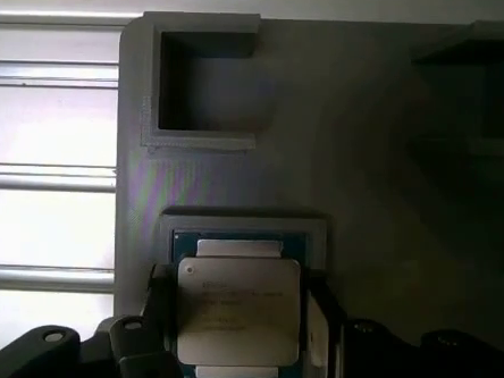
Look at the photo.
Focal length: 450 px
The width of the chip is 42 mm.
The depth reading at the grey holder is 164 mm.
